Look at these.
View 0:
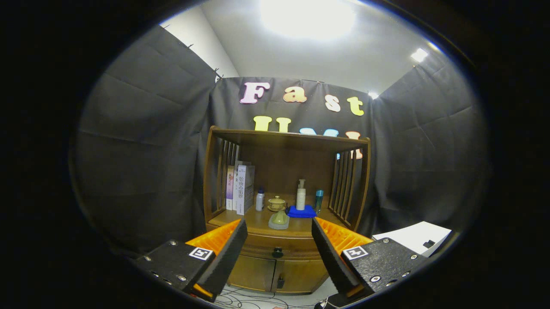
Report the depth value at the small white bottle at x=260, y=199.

61.5 cm, roughly.

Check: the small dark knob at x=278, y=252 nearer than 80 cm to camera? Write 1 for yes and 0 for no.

1

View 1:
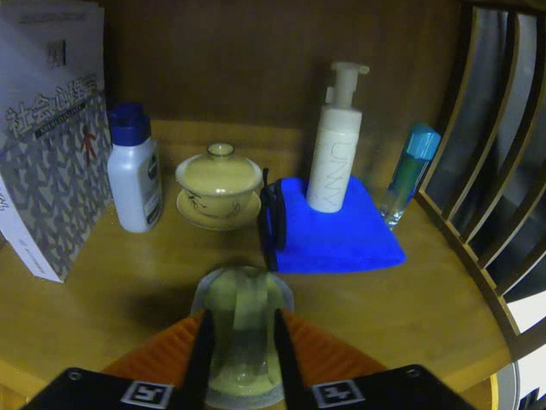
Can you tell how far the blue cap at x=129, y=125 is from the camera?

Roughly 18.7 cm from the viewpoint.

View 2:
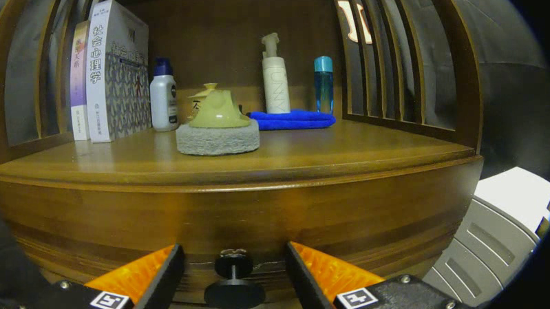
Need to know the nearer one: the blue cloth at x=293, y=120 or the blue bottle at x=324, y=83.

The nearer one is the blue cloth.

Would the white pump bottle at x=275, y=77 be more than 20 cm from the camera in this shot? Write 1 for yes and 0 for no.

1

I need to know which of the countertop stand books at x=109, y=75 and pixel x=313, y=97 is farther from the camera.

It would be pixel x=313, y=97.

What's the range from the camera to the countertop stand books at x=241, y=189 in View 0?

It's about 54.6 cm away.

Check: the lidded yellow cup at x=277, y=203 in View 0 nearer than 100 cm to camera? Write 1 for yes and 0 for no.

1

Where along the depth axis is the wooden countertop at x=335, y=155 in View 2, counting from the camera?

Maybe 16.7 cm.

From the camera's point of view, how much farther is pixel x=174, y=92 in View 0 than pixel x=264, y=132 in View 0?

It's 30.7 cm farther away.

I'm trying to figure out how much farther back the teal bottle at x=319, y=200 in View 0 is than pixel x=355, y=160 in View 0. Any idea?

About 12.5 cm.

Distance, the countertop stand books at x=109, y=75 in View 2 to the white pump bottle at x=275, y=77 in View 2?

It comes to 26.6 cm.

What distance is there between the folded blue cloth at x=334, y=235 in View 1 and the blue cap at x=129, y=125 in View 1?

approx 21.0 cm

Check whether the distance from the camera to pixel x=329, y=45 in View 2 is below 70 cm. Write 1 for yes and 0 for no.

1

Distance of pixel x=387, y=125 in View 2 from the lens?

It's about 34.3 cm away.

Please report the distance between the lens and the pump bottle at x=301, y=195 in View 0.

About 65.4 cm.

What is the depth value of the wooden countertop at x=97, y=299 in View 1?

18.1 cm.

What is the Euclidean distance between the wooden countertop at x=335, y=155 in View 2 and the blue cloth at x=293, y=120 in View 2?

The distance is about 16.2 cm.

